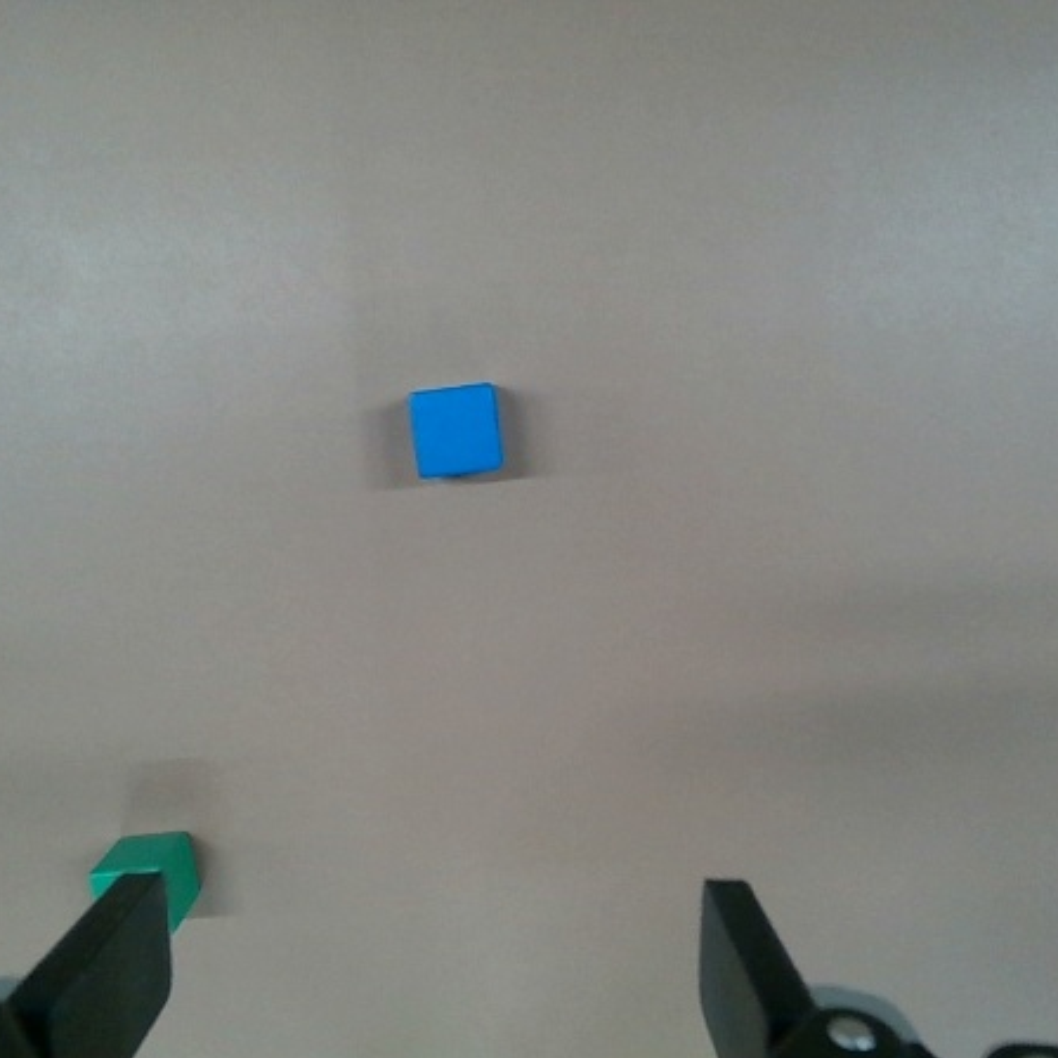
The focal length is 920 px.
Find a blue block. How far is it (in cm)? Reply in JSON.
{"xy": [454, 423], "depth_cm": 52.2}
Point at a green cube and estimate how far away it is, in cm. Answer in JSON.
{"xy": [164, 856], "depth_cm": 60.8}
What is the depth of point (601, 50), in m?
0.526
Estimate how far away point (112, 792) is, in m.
0.627
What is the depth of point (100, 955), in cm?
12.4
